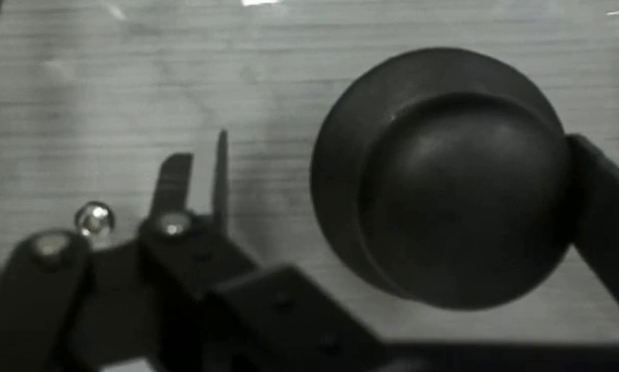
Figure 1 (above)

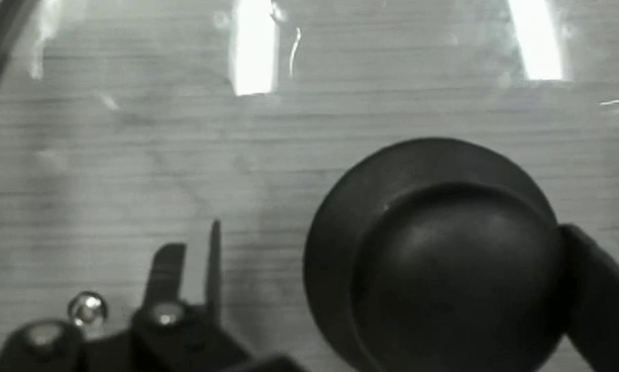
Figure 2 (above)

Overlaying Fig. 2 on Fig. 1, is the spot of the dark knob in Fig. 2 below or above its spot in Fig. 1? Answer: below
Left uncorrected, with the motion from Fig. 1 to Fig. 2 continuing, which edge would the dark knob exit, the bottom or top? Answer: bottom
